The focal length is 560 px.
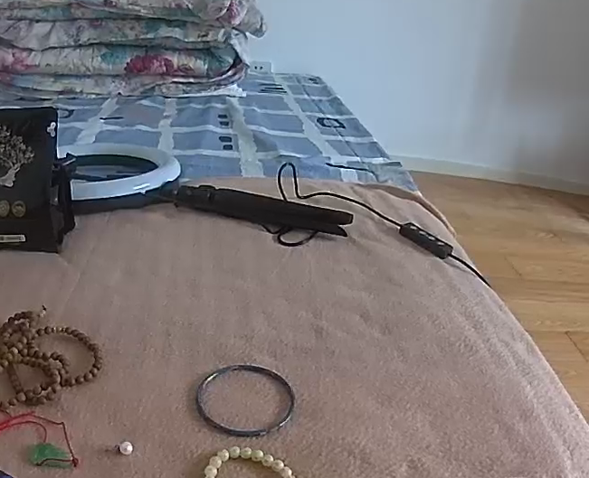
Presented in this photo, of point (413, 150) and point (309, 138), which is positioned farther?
point (413, 150)

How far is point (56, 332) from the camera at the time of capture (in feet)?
1.378

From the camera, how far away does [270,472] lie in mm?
328

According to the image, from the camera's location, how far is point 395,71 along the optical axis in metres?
1.821

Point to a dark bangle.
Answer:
[244,399]

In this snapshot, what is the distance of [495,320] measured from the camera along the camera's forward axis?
530 millimetres

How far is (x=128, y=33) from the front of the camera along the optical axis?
1.205 meters

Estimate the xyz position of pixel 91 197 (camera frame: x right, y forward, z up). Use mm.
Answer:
(-235, 621, 53)

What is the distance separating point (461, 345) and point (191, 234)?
0.314 meters

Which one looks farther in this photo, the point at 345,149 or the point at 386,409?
the point at 345,149

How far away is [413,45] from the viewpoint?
1784 millimetres

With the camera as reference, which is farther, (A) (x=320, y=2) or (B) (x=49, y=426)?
(A) (x=320, y=2)

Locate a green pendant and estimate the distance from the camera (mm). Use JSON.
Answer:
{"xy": [45, 449], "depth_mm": 311}

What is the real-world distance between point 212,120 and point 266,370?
0.791m

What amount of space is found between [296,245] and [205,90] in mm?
815

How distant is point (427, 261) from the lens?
2.044 feet

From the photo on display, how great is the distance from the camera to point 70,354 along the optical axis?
40.2cm

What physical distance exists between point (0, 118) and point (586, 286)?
55.17 inches

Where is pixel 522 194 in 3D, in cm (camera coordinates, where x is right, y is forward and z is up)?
(84.5, 194.7, 18.1)
